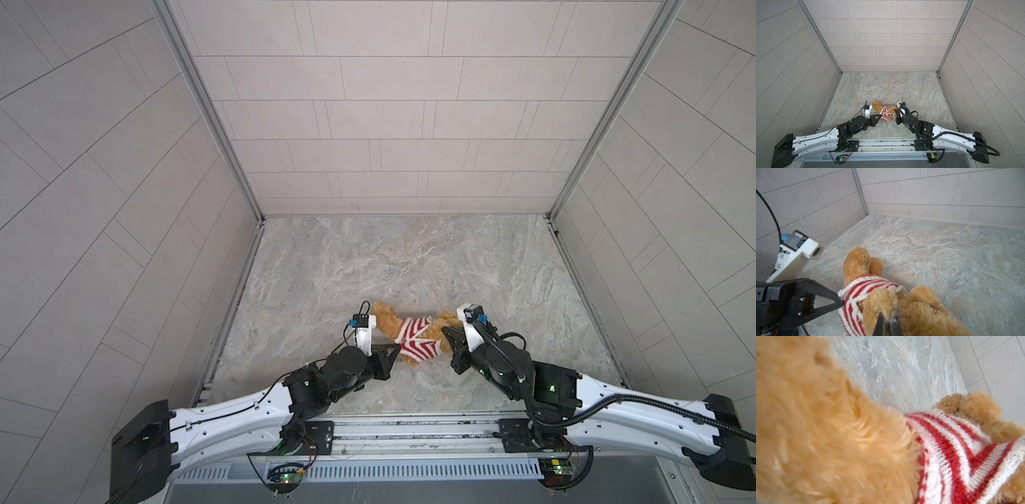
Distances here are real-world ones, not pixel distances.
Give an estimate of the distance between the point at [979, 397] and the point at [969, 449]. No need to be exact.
A straight line from the point at [979, 397] to the point at [969, 449] would be 76mm long.
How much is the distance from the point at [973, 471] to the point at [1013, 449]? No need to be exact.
Taking depth into account, the point at [973, 471] and the point at [1013, 449] are 30mm apart.
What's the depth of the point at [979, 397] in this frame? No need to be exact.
The depth of the point at [979, 397] is 180mm.
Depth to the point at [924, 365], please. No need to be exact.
The z-distance from the camera to the point at [924, 365] is 531mm.
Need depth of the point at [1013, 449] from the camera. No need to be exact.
Looking through the camera, the point at [1013, 449] is about 119mm away.
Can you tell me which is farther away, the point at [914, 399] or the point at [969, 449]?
Depth comparison of the point at [914, 399] and the point at [969, 449]: the farther is the point at [914, 399].
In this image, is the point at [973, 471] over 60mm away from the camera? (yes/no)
Yes.
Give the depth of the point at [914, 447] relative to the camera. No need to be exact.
The point at [914, 447] has a depth from the camera of 93mm.
